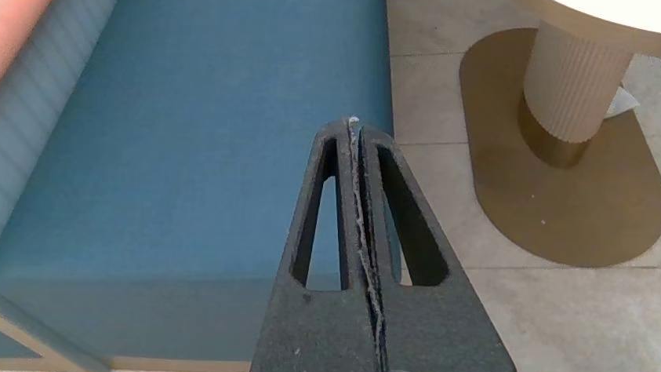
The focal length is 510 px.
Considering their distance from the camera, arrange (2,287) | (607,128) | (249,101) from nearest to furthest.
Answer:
(2,287), (249,101), (607,128)

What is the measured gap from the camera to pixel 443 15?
1529mm

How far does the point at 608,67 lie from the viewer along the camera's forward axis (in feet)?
3.12

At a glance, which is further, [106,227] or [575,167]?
[575,167]

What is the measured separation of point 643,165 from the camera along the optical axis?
1.16 metres

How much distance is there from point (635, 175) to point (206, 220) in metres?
0.97

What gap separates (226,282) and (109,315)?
0.22 meters

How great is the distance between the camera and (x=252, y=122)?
0.69m

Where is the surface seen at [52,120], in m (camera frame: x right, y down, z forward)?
(-0.415, -0.097, 0.733)

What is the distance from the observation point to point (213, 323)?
27.05 inches

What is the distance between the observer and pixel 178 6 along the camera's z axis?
880 mm

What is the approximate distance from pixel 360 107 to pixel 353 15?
203 millimetres

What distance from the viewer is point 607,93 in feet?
3.30

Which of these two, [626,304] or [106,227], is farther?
[626,304]

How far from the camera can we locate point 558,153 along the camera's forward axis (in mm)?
1151

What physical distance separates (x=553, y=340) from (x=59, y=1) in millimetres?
1017

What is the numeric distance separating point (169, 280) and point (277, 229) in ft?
0.44

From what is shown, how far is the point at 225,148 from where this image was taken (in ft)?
2.20

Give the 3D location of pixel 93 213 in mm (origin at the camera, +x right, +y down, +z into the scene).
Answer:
(-298, 34, 628)

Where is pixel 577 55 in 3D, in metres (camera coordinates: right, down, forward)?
(0.451, -0.240, 0.950)

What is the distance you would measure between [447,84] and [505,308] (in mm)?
617

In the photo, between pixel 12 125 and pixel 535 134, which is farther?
pixel 535 134

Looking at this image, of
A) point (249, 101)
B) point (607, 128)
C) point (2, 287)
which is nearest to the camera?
point (2, 287)
